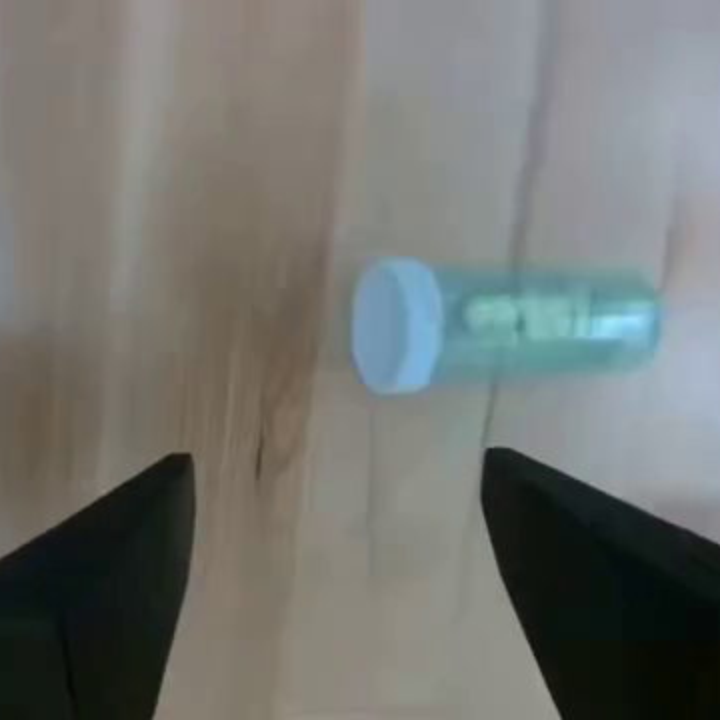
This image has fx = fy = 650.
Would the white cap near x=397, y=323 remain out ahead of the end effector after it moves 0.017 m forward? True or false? True
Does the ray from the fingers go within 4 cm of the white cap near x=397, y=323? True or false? True
